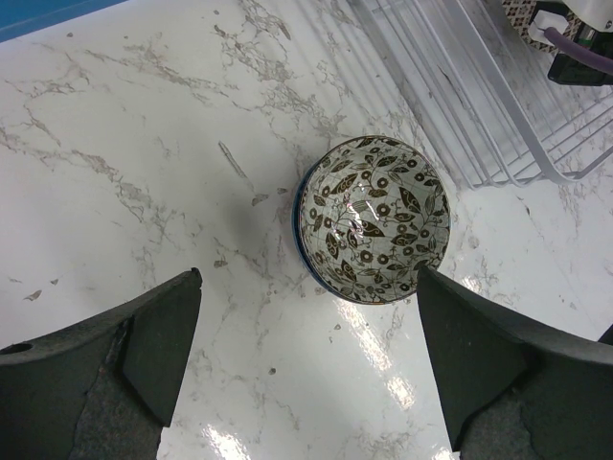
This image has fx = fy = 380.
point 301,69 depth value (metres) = 0.34
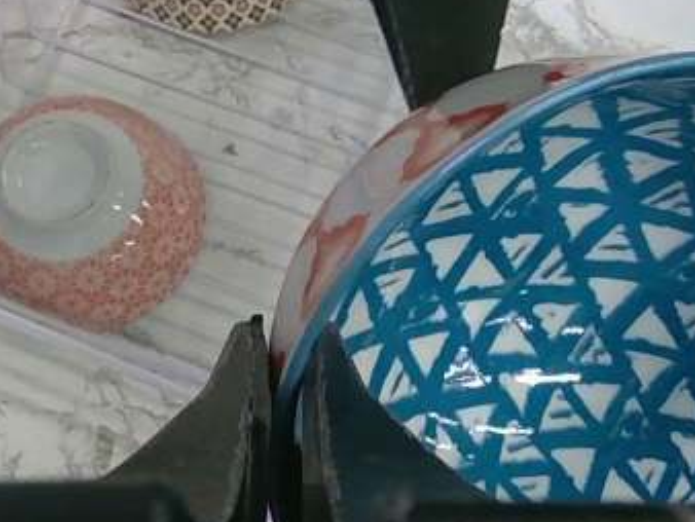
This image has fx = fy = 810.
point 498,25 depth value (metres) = 0.19
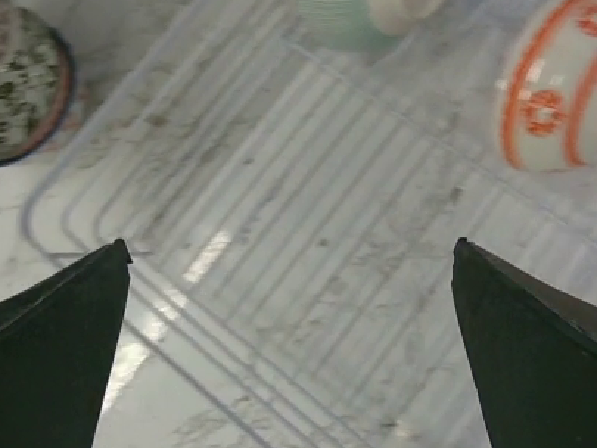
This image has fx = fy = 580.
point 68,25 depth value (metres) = 0.48
